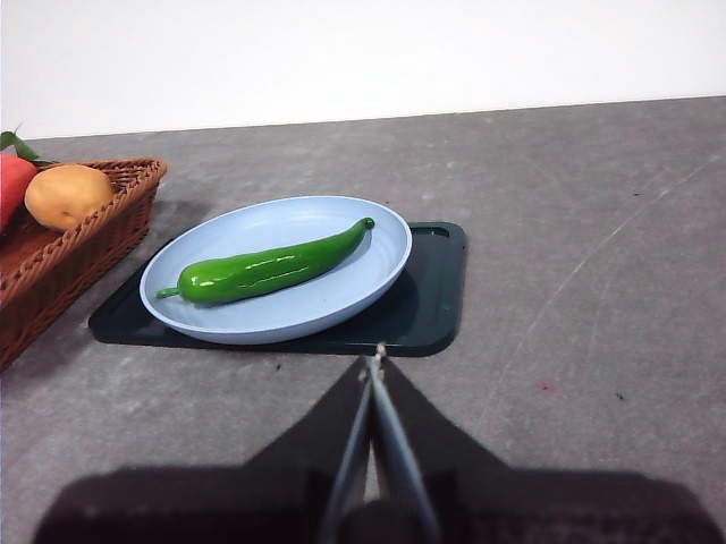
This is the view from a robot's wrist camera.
Query: How far is the spot at (633, 364) from me, looking through this camera in centimetres? Answer in a sentence.
Result: From where the picture was taken, the spot at (633, 364) is about 28.4 cm away.
Query: From the spot at (394, 76), how far is the light blue plate at (376, 266) in centimetres? Answer in a sentence.
Result: distance from the spot at (394, 76) to the light blue plate at (376, 266) is roughly 41.9 cm
Query: Where along the depth axis is the pepper at (267, 269), counting from the camera in centimetres? Answer in a sentence.
Result: From the lens, the pepper at (267, 269) is about 36.6 cm away.
Query: distance camera the light blue plate at (376, 266)
[centimetres] Answer in a sentence.
Result: The image puts the light blue plate at (376, 266) at a depth of 39.0 cm.
Query: Verify: the black tray at (437, 295) has smaller depth from the camera than the spot at (394, 76). Reply YES or NO.
Result: YES
Query: camera to the spot at (166, 458) distance pls
[centimetres] Answer in a sentence.
Result: From the lens, the spot at (166, 458) is about 27.1 cm away.
